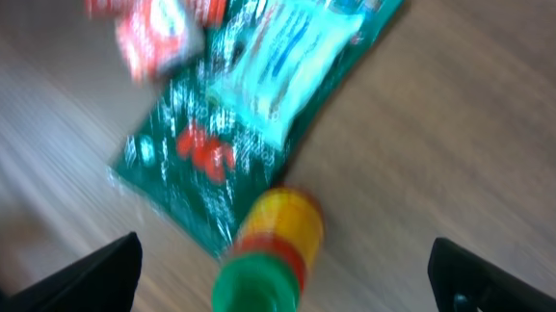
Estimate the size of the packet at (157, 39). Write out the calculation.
True span ≈ 6.0 cm
Endpoints: (136, 3), (173, 65)
Span in the image = √((173 - 136)² + (65 - 3)²) = 72 px
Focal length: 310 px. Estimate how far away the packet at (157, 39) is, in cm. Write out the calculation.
Depth = focal length × true span / span in the image = 310 × 6.0 / 72 = 25.8 cm
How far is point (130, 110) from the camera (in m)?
0.311
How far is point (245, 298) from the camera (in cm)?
13.9
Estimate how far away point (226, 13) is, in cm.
28.0
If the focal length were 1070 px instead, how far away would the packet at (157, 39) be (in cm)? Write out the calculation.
Depth = focal length × true span / span in the image = 1070 × 6.0 / 72 = 89.2 cm
